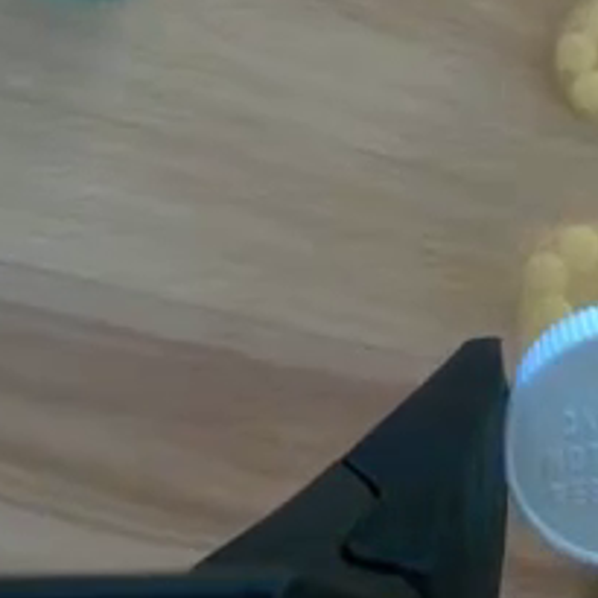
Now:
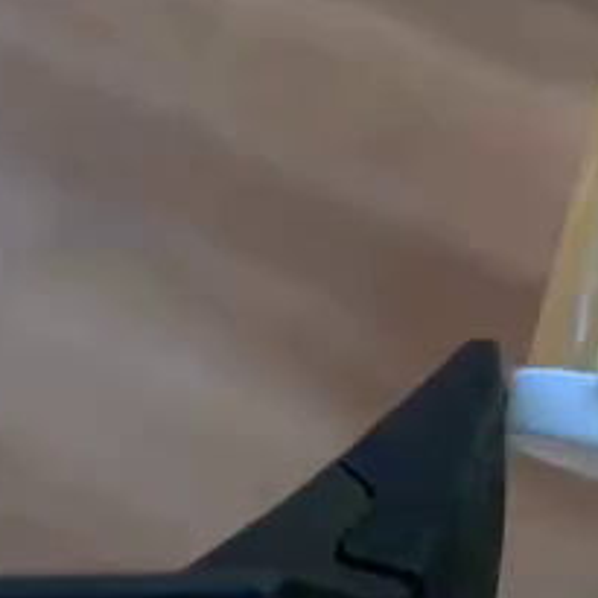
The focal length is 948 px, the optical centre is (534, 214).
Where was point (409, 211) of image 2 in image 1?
[208, 330]
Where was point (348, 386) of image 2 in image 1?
[181, 510]
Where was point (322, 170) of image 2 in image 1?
[108, 305]
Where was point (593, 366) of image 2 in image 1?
moved
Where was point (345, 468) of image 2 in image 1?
on the gripper
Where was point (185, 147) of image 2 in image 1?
out of view
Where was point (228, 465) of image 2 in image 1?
out of view
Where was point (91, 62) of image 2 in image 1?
out of view
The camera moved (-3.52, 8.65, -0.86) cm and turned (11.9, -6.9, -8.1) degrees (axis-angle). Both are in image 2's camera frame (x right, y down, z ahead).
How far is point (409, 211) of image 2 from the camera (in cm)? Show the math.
In image 1: (208, 330)
Lens distortion: small
Without the rotation = (208, 330) rotated by (-11.9, 6.9, 8.1) degrees = (293, 489)
Disparity in y = 489 - 211 = 278 px
Pixels from centre = 489 - 214 = 275 px
Depth = (focal length × move down - pixels from centre × move ahead) / disparity = (948 × 8.65 - 275 × (-0.86)) / 278 = (8200.2 - (-236.5)) / 278 = 8436.7 / 278 = 30.3 cm
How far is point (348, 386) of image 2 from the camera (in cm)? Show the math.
In image 1: (181, 510)
Lens distortion: small
Without the rotation = (181, 510) rotated by (-11.9, 6.9, 8.1) degrees = (229, 677)
Disparity in y = 677 - 386 = 291 px
Pixels from centre = 677 - 214 = 463 px
Depth = (focal length × move down - pixels from centre × move ahead) / disparity = (948 × 8.65 - 463 × (-0.86)) / 291 = (8200.2 - (-398.18)) / 291 = 8598.38 / 291 = 29.5 cm
